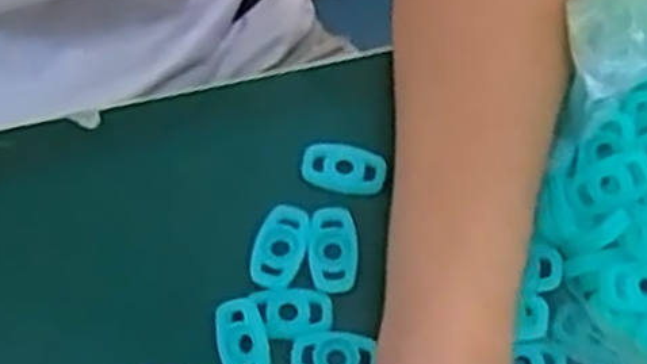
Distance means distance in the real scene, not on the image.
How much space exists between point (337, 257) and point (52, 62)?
0.17 m

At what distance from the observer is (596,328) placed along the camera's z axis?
352mm

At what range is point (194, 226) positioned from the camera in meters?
0.47

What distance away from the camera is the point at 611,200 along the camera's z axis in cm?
35.7

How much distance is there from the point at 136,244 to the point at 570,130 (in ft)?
0.69

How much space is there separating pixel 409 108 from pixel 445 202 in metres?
0.05

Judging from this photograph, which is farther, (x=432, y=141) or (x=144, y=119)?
(x=144, y=119)

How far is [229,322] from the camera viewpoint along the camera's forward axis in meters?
0.36

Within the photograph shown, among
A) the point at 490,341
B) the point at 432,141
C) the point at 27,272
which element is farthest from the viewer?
the point at 27,272

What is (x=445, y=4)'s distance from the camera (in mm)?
362

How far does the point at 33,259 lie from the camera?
445mm

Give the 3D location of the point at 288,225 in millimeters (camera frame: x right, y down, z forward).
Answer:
(-13, 16, 376)

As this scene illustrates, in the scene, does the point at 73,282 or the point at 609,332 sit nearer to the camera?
the point at 609,332

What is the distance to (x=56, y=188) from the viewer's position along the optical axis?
18.01 inches

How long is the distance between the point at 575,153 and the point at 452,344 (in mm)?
109

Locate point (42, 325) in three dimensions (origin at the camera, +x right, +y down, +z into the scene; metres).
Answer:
(-0.123, 0.063, 0.439)

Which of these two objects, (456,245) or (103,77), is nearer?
(456,245)

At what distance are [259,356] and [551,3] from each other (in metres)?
0.16

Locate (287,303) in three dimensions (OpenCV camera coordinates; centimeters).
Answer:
(-1.3, 4.5, 36.5)

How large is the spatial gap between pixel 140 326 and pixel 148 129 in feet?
0.30

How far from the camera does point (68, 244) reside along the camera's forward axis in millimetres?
452

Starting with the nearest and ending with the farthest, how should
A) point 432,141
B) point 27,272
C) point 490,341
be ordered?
point 490,341
point 432,141
point 27,272

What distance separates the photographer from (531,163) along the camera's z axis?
33.5 cm
